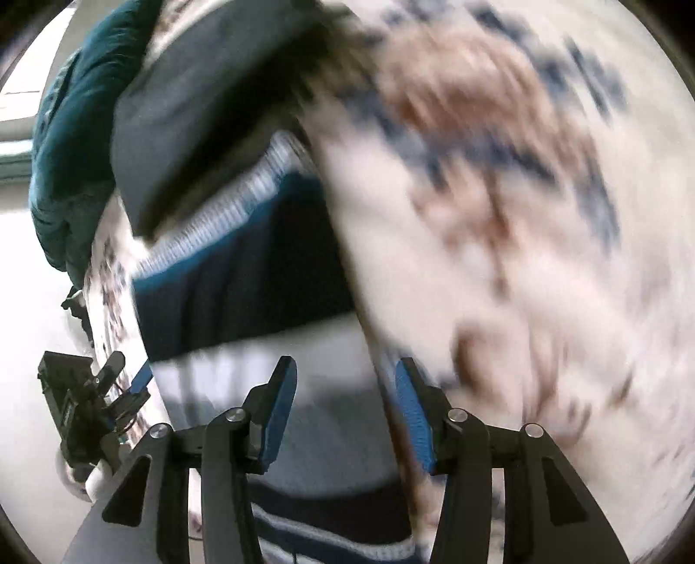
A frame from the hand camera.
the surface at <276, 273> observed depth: 0.15 meters
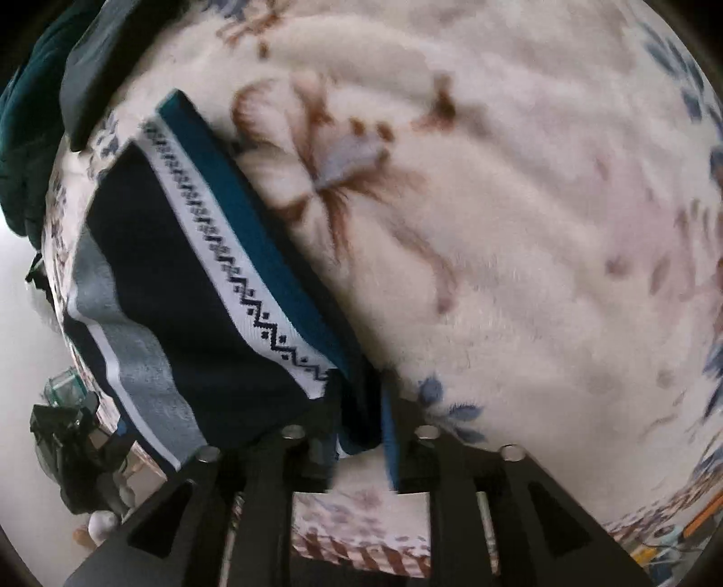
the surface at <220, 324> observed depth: 0.11 meters
